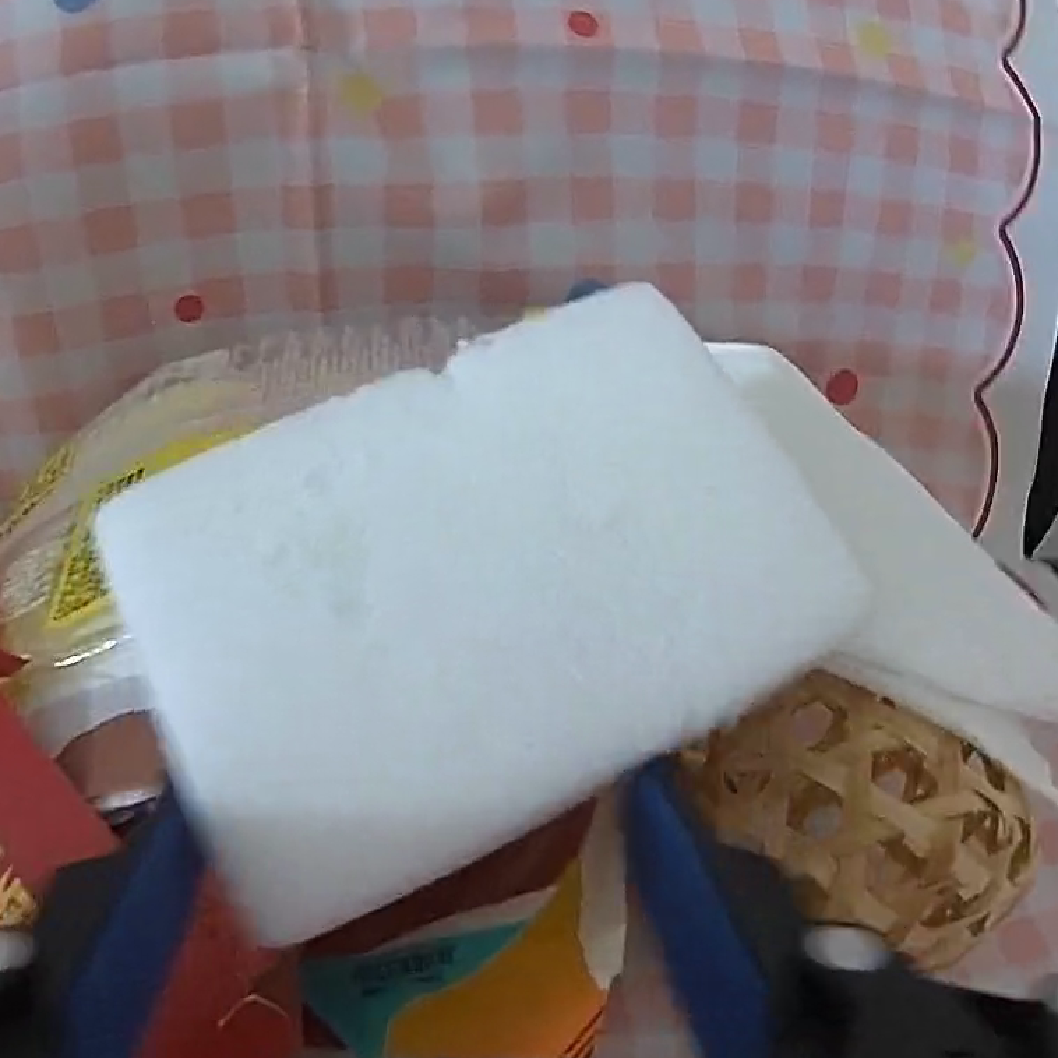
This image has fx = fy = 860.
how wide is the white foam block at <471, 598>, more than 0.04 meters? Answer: yep
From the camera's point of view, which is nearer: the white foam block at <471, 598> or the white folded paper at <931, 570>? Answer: the white foam block
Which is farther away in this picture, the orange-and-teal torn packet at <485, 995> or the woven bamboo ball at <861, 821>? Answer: the orange-and-teal torn packet
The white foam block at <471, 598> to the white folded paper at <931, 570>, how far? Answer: about 4.4 inches
